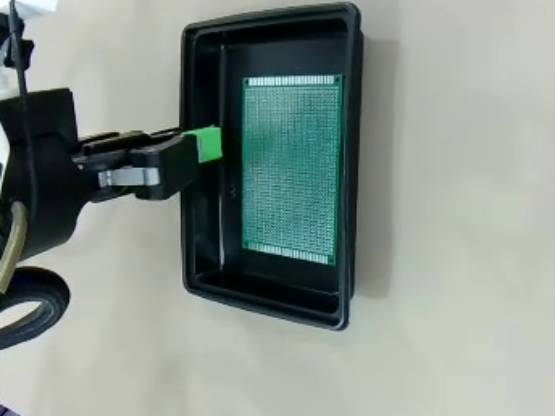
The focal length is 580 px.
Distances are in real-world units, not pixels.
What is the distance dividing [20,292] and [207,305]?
182mm

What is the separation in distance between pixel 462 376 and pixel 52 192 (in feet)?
0.826

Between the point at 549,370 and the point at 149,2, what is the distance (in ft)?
1.327

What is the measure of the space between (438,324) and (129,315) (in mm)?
305

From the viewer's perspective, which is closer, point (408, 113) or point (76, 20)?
point (408, 113)

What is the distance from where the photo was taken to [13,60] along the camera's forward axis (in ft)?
0.908

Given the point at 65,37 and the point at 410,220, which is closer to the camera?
the point at 410,220

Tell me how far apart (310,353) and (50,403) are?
44.7 cm

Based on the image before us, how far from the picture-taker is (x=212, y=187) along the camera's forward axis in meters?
0.412

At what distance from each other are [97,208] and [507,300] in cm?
38.3

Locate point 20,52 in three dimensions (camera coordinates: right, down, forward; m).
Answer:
(-0.124, -0.077, 0.254)

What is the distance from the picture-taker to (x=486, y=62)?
0.951ft

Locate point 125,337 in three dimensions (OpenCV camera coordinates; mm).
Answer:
(-148, 120, 532)

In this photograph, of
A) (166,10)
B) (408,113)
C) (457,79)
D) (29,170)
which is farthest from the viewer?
(166,10)

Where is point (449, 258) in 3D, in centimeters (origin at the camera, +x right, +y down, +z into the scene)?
(9.7, 2.8, 31.6)

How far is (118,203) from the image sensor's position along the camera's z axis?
1.666 feet

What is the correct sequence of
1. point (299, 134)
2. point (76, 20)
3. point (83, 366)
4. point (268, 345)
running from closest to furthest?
point (299, 134) < point (268, 345) < point (76, 20) < point (83, 366)

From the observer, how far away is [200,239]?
41.0 centimetres

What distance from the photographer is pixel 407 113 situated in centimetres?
32.3

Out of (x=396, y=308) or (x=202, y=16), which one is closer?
(x=396, y=308)

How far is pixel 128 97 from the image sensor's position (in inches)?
19.02

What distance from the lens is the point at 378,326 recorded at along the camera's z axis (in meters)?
0.352

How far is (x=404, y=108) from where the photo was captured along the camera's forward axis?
0.325 meters
